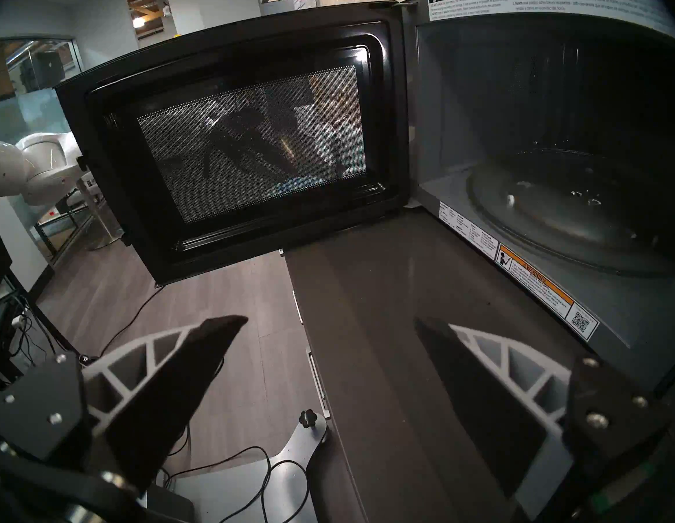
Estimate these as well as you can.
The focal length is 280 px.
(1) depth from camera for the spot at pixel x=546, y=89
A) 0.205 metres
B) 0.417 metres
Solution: B
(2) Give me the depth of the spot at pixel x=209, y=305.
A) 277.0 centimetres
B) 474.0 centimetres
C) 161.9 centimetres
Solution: C
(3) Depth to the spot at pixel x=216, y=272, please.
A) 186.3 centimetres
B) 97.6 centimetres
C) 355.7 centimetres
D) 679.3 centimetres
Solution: A
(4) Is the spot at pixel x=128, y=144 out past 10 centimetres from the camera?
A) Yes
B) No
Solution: A
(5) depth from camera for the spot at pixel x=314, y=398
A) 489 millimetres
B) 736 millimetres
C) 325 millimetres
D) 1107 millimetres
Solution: D
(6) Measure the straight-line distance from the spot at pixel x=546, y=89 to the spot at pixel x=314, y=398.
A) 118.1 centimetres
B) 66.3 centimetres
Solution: A
